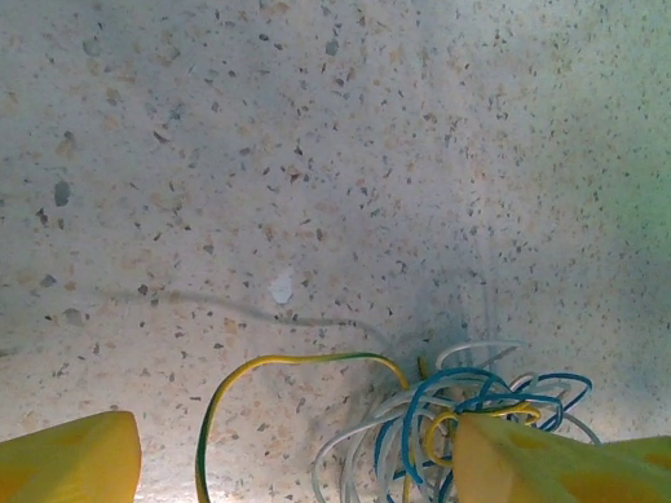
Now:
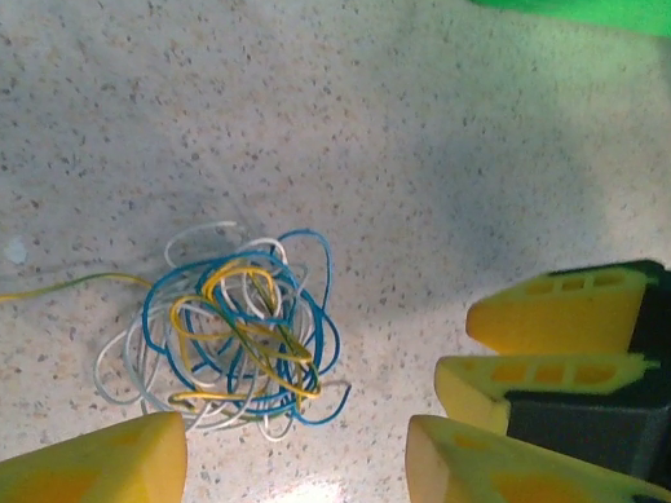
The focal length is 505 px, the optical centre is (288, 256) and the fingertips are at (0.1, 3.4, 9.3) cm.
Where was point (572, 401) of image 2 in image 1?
out of view
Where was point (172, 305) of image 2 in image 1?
[433, 419]
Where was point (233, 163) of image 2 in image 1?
[500, 250]
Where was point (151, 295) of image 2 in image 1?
[414, 398]
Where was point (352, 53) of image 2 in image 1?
[627, 163]
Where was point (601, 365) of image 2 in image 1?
out of view
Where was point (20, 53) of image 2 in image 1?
[368, 40]
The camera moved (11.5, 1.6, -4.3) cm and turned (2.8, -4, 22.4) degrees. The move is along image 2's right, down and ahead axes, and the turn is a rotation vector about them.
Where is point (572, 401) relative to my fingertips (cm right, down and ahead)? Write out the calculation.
Match in image 1: out of view, so can't triangulate
Estimated depth ≈ 13.1 cm
Right of the camera = (x − centre x) × depth ÷ focal length = (572 − 288) × 13.1 ÷ 505 = 7.4 cm
Down from the camera = (y − centre y) × depth ÷ focal length = (401 − 256) × 13.1 ÷ 505 = 3.8 cm
From the fingertips = (right, down, depth) − fingertips = (7.4, 3.8, 13.1) − (0.1, 3.4, 9.3) = (7.3, 0.4, 3.8) cm
Between the fingers? no
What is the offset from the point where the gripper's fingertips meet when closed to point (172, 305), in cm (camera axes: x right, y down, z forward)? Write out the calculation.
Match in image 1: (433, 419)
Lens distortion: small
With the camera's turn undone = (433, 419) rotated by (-2.8, 4, -22.4) degrees = (532, 373)
Parallax in x = 532 − 172 = 360 px
Pixels from centre = 532 − 288 = 244 px
Depth = (focal length × move right − pixels from centre × move ahead) ÷ parallax = (505 × 11.5 − 244 × (-4.3)) ÷ 360 = (5807.5 − (-1049.2)) ÷ 360 = 6856.7 ÷ 360 = 19.0 cm
Right of the camera = (x − centre x) × depth ÷ focal length = (172 − 288) × 19.0 ÷ 505 = -4.4 cm
Down from the camera = (y − centre y) × depth ÷ focal length = (305 − 256) × 19.0 ÷ 505 = 1.8 cm
From the fingertips = (right, down, depth) − fingertips = (-4.4, 1.8, 19.0) − (0.1, 3.4, 9.3) = (-4.5, -1.6, 9.7) cm
Between the fingers? no
